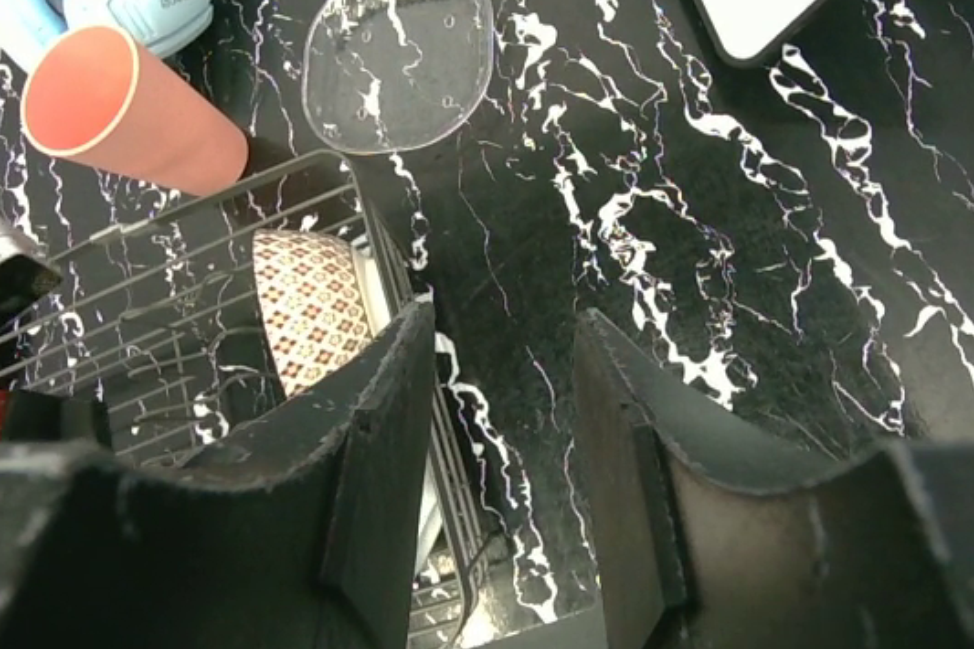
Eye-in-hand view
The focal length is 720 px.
**Question:** Work out how far the rack @ (156,333) is from the salmon-pink cup @ (83,92).
**Answer:** 17.6 centimetres

**Question:** How far from the camera would you say the rack is?
**Answer:** 51.9 centimetres

**Question:** Jaw opening for the salmon-pink cup?
**Answer:** 7.8 centimetres

